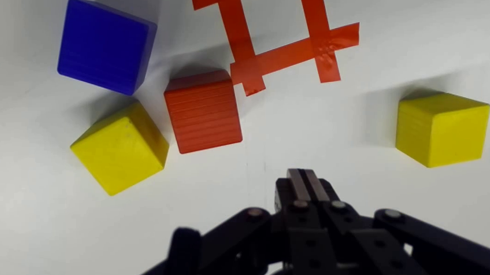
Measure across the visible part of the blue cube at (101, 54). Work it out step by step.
Actual span ~ 5.1 cm
Edge pixels: (92, 84), (115, 9)
Span in the image = sqrt((115 - 92)**2 + (84 - 9)**2) = 78 px
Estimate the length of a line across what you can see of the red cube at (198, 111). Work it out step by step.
Actual span ~ 4.9 cm
Edge pixels: (170, 118), (236, 104)
Span in the image = sqrt((236 - 170)**2 + (118 - 104)**2) = 67 px
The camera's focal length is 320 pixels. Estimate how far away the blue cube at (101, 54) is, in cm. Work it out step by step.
Depth = focal length * actual span / span in the image = 320 * 5.1 / 78 = 20.9 cm
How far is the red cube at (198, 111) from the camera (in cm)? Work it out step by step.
Depth = focal length * actual span / span in the image = 320 * 4.9 / 67 = 23.4 cm
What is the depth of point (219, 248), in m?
0.101
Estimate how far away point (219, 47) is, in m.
0.263
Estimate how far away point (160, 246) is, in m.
0.328
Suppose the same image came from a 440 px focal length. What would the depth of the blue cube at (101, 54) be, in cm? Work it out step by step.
Depth = focal length * actual span / span in the image = 440 * 5.1 / 78 = 28.8 cm
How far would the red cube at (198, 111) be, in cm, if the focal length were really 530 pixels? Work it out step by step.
Depth = focal length * actual span / span in the image = 530 * 4.9 / 67 = 38.8 cm
